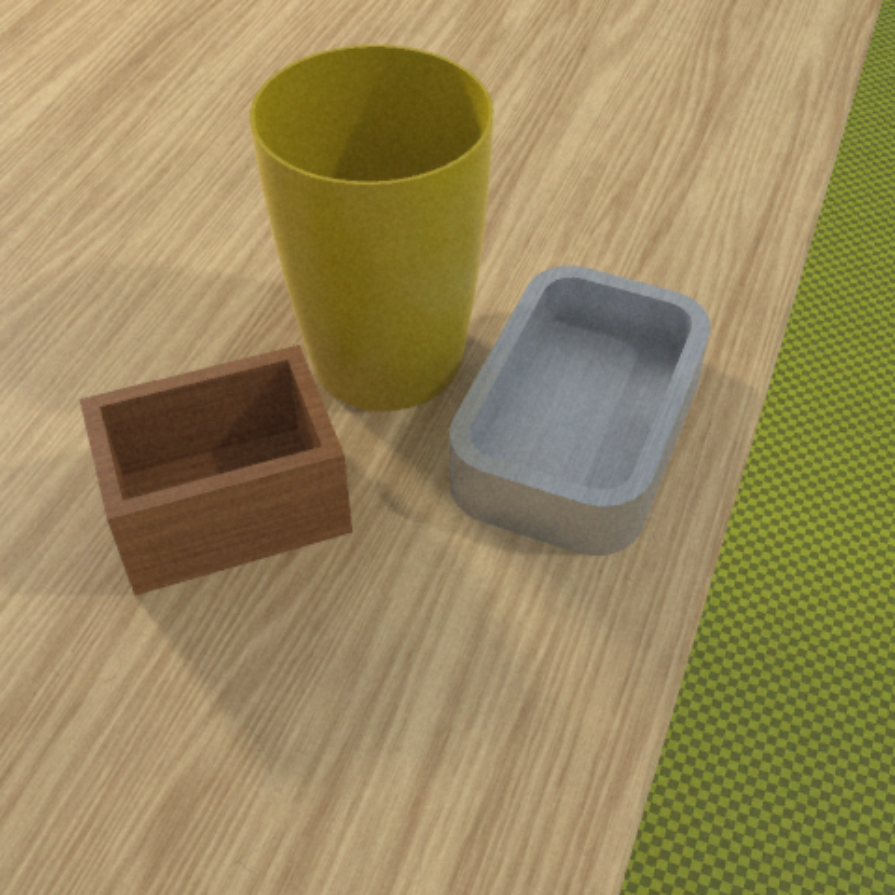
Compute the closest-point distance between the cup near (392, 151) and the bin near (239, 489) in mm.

~11 millimeters

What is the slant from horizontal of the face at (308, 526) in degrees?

~90°

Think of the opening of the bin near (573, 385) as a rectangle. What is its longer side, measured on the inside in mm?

~102 millimeters

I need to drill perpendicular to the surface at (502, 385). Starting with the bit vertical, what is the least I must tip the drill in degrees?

~85°

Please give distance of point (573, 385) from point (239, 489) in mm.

~145 millimeters

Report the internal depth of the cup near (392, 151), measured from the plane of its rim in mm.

~113 millimeters

